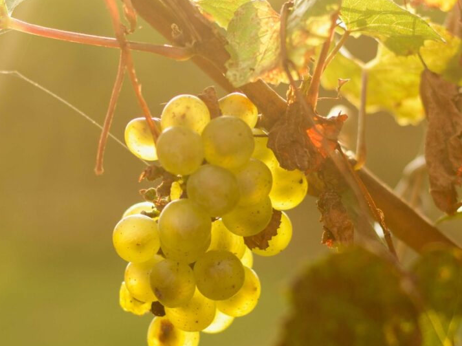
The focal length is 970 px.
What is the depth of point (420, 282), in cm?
22.8
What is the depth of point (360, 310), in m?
0.223
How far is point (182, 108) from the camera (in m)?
0.278
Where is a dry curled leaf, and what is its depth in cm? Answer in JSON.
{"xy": [446, 142], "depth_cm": 33.4}
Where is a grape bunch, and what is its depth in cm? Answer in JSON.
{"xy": [202, 220], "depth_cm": 27.2}
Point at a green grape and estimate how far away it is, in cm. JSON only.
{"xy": [184, 230], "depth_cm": 27.1}
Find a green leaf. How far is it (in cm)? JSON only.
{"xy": [396, 77], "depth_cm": 40.4}
